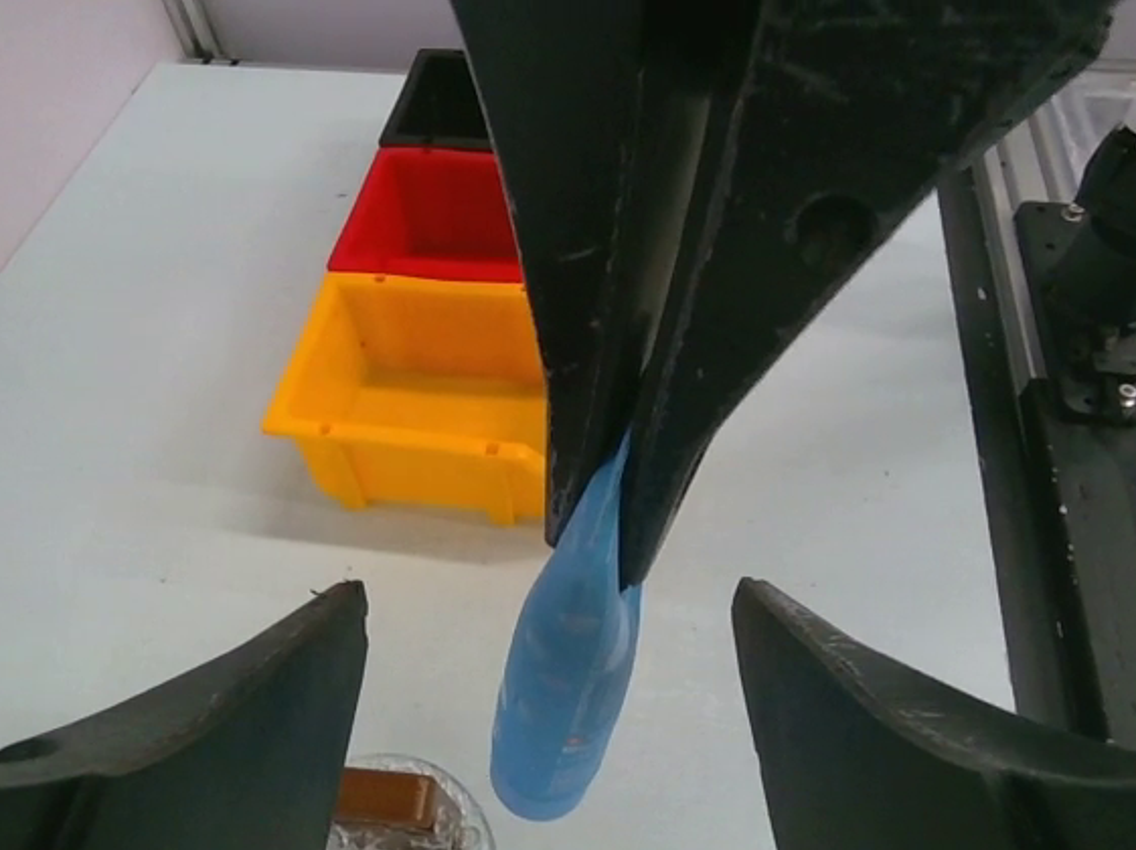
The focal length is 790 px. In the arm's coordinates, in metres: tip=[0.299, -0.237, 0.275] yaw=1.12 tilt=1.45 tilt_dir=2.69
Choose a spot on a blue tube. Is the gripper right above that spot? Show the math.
Blue tube: pixel (572, 660)
Spot straight below the gripper: (547, 583)
Error right in the image ≈ 0.004 m
Error up in the image ≈ -0.015 m
Image right, in the arm's axes = (cos(yaw), sin(yaw)) = (cos(1.12), sin(1.12)) = (0.436, 0.900)
Image up, in the arm's axes = (-sin(yaw), cos(yaw)) = (-0.900, 0.436)
Move = error right × image right + error up × image up = 0.004 × (0.436, 0.900) + (-0.015) × (-0.900, 0.436) = (0.015, -0.003) m
Target = tip + move = (0.299, -0.237) + (0.015, -0.003) = (0.314, -0.240) m
Length of the move = √(0.015² + (-0.003)²) = 0.015 m
Lined up (within 0.02 m)? 0.015 < 0.02, so yes
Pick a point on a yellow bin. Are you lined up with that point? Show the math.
Yellow bin: pixel (410, 401)
Spot straight below the gripper: (547, 583)
Error right in the image ≈ -0.108 m
Error up in the image ≈ 0.258 m
Image right, in the arm's axes = (cos(yaw), sin(yaw)) = (cos(1.12), sin(1.12)) = (0.436, 0.900)
Image up, in the arm's axes = (-sin(yaw), cos(yaw)) = (-0.900, 0.436)
Move = error right × image right + error up × image up = -0.108 × (0.436, 0.900) + 0.258 × (-0.900, 0.436) = (-0.279, 0.015) m
Target = tip + move = (0.299, -0.237) + (-0.279, 0.015) = (0.020, -0.222) m
Length of the move = √((-0.279)² + 0.015²) = 0.279 m
Lined up (within 0.02 m)? 0.279 ≥ 0.02, so no
